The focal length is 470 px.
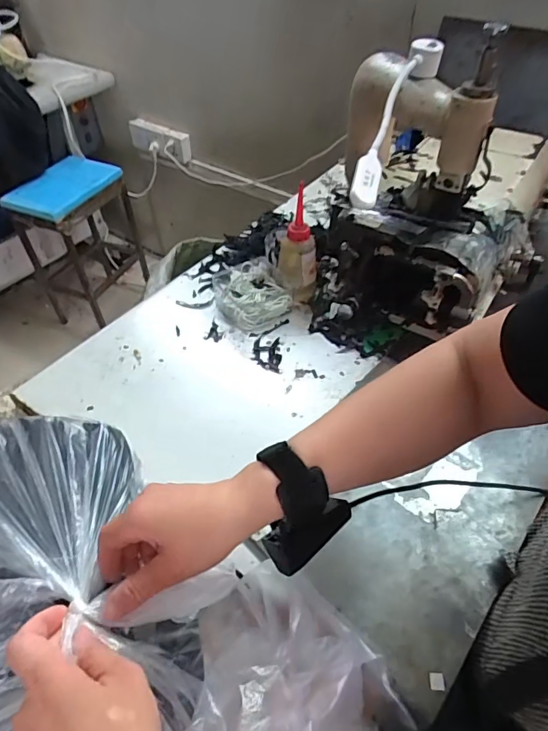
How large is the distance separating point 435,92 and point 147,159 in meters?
1.250

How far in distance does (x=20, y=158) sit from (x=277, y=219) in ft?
3.330

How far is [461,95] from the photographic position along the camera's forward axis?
53.2 centimetres

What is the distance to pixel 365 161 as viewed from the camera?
489 mm

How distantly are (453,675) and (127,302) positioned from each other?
68.50 inches

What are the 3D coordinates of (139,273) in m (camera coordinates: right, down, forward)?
(-0.548, -0.372, 1.897)

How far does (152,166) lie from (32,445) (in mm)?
1411

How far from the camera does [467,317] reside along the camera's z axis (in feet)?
2.079

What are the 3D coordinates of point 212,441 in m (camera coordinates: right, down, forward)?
(-0.077, 0.094, 0.583)

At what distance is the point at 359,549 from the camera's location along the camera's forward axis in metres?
0.483

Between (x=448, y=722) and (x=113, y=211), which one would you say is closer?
(x=448, y=722)

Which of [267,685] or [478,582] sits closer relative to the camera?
[267,685]

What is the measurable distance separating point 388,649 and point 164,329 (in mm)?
500

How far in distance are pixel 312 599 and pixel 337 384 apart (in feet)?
0.962

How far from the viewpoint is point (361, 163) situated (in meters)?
0.487

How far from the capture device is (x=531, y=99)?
3.097 ft

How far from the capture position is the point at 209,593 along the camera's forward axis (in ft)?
1.206

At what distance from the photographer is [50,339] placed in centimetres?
176.7

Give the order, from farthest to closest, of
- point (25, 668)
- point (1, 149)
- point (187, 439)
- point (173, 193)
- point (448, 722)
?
point (173, 193), point (1, 149), point (187, 439), point (448, 722), point (25, 668)

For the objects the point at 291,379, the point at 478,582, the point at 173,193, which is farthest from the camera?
the point at 173,193

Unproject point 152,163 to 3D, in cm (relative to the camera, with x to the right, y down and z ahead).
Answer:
(-41.9, -69.4, 160.8)

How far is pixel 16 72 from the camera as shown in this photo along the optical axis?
1.402 meters

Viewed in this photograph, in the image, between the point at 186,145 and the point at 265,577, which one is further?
the point at 186,145
